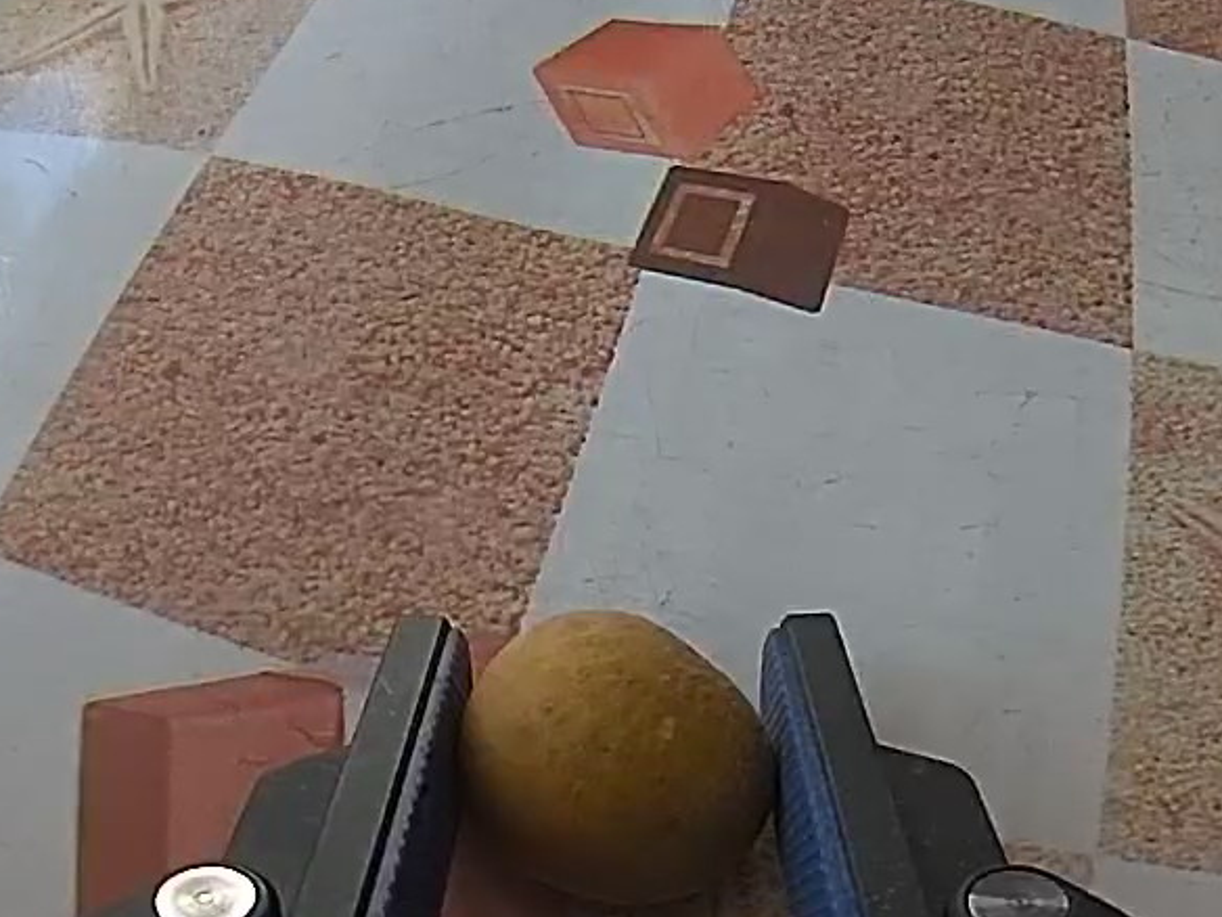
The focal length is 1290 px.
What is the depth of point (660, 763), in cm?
10.4
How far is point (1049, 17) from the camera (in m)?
0.195
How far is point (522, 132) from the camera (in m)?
0.178
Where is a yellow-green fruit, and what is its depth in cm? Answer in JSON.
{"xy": [620, 773], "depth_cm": 10.3}
